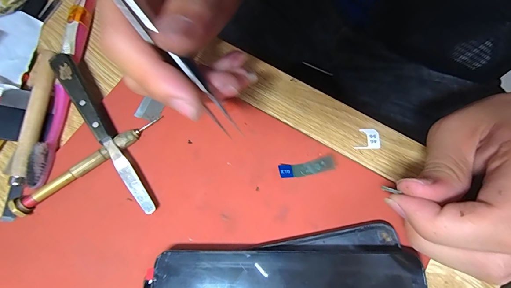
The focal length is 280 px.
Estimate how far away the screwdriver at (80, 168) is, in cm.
19.4
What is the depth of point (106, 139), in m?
0.192
